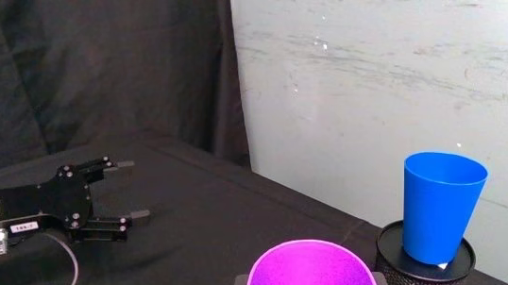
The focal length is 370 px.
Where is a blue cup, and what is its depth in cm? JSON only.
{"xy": [429, 192], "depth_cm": 28.1}
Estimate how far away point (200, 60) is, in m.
0.920
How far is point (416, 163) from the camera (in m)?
0.323
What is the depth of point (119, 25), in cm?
77.2
